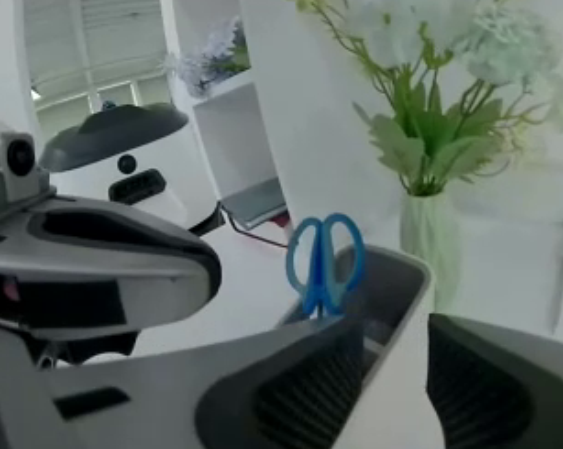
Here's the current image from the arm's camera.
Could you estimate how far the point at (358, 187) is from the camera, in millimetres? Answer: Depth: 394 mm.
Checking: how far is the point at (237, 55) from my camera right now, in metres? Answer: I'd estimate 0.381 m.
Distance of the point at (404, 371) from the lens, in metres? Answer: Approximately 0.169 m.
